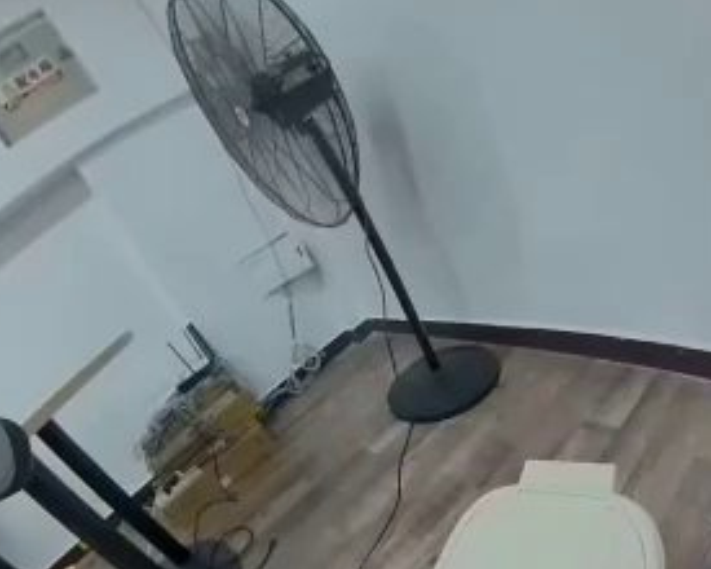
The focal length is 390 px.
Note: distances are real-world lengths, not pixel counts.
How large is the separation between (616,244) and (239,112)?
1157 mm

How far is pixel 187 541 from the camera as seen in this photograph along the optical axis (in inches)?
49.67

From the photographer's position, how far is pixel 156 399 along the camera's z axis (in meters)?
1.823

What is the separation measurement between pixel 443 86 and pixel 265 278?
4.183ft

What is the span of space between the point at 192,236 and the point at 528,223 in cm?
152.3

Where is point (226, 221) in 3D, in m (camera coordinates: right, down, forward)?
(-0.653, -0.350, 2.067)

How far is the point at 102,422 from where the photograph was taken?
1.674 meters

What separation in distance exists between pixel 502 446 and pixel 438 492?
0.239m

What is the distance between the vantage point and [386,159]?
1589 millimetres

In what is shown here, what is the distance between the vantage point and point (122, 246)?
6.100 feet

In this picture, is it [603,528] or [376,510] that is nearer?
[603,528]

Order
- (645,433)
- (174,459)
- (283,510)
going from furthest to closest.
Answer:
(174,459) > (283,510) > (645,433)

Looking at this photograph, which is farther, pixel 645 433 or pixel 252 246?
pixel 252 246

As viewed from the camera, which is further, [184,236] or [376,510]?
[184,236]

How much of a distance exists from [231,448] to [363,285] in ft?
3.641

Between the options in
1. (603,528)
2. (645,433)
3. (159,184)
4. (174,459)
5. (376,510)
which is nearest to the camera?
(603,528)

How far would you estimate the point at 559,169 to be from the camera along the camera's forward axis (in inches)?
43.61

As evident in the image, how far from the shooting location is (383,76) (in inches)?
54.49

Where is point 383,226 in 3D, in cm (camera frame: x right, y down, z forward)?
(12.3, -25.3, 180.9)

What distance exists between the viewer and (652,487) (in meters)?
0.740

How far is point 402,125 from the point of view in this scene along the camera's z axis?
1.448 meters

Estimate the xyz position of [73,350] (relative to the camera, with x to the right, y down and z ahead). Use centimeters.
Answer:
(-138.7, 23.8, 167.2)

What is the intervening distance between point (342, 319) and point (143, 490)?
4.912 ft
